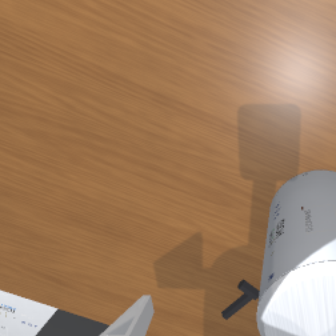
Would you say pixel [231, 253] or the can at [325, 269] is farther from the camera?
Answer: Pixel [231, 253] is more distant.
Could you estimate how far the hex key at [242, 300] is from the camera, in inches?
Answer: 10.5 inches from the camera.
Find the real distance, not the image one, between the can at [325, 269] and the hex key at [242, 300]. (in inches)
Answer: It's about 6.5 inches.
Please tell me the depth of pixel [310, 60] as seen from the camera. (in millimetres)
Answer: I'd say 189 millimetres.
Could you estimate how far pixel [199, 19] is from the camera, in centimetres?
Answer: Pixel [199, 19] sits about 20.6 centimetres away.
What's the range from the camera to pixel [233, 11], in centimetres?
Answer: Approximately 19.7 centimetres.
